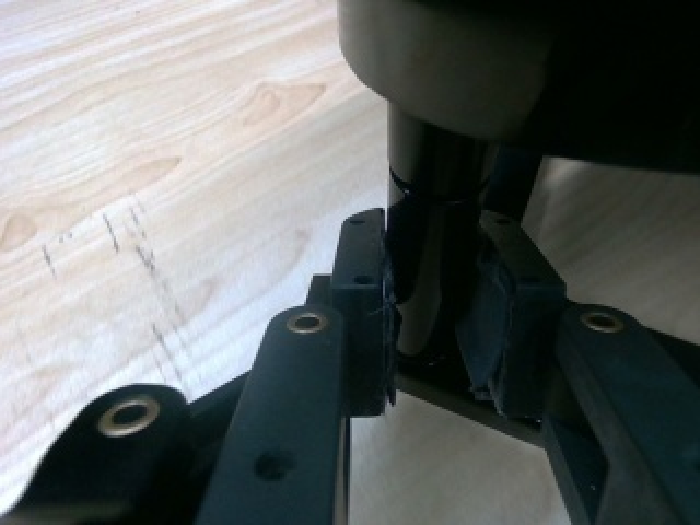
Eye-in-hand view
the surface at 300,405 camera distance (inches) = 2.3
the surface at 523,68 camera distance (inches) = 1.9
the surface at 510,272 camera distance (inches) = 3.1
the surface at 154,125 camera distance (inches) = 7.7
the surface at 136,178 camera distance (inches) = 7.1
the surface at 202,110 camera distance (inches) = 7.8
